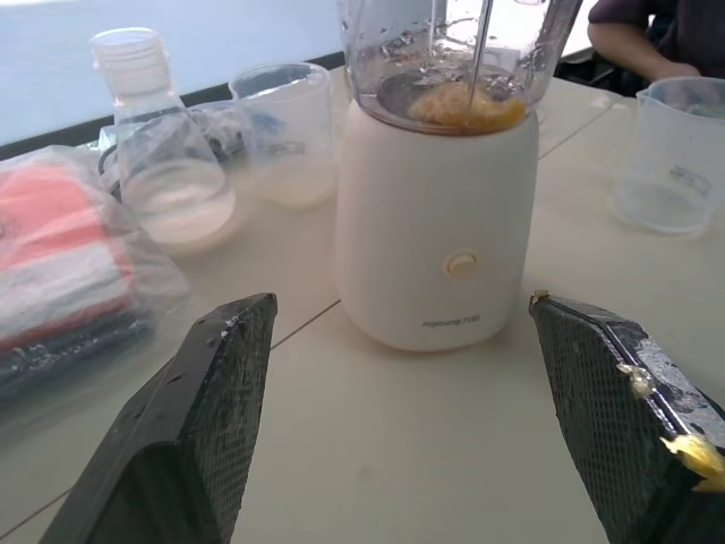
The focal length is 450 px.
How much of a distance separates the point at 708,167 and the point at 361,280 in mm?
308

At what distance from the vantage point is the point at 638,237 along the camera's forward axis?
1.333 feet

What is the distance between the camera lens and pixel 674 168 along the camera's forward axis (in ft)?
1.232

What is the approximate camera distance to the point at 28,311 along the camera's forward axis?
0.906 ft

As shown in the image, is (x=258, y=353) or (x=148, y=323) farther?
(x=148, y=323)

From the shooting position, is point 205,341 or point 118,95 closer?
point 205,341

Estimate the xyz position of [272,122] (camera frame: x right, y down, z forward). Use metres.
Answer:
(-0.077, -0.129, 0.385)

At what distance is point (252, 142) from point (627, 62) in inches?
31.69

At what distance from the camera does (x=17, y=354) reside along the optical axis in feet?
0.901

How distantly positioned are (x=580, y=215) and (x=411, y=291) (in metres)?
0.251

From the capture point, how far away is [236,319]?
7.9 cm

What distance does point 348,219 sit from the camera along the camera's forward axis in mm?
273

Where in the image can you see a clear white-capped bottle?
(159, 146)

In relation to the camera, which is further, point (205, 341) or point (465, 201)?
point (465, 201)

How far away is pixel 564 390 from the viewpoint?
0.284ft

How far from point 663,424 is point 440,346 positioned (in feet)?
0.790

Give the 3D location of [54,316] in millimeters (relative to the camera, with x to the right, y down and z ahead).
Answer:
(-194, 28, 279)

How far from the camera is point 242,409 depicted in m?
0.077
